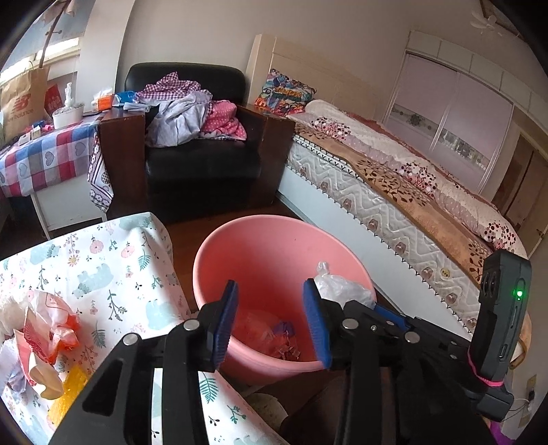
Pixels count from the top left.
Give the pixel coordinates of a pink bucket. -> column 219, row 253
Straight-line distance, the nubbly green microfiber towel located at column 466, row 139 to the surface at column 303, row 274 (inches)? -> I don't see any nubbly green microfiber towel in this image.
The surface at column 216, row 289 is further than the surface at column 358, row 374 by how much (inches)? -> by 7.9 inches
Say the depth of the black armchair. Use inches. -> Around 32.7 inches.
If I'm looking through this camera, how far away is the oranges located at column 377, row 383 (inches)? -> I can't see the oranges here.
Can you see the bed? Yes or no? -> yes
